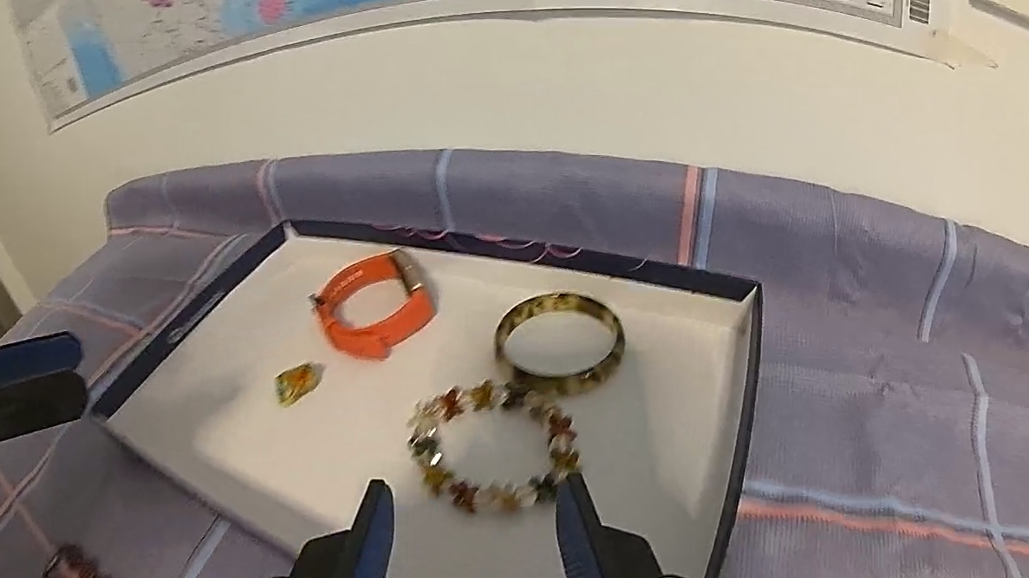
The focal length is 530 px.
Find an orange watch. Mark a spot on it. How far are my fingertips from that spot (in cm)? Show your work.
Where the fingertips would meet: at (476, 509), depth: about 12.9 cm
Orange watch: at (374, 340), depth: about 25.5 cm
Forward = object depth - fingertip depth = 25.5 - 12.9 = 12.6 cm
Right of the fingertips: about -4.8 cm
Down from the fingertips: about -4.8 cm
Straight-line distance = sqrt(forward^2 + right^2 + down^2) = sqrt(12.6^2 + (-4.8)^2 + (-4.8)^2) = 14.3 cm
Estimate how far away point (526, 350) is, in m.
0.25
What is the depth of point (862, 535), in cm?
15.3
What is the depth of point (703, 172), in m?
0.28
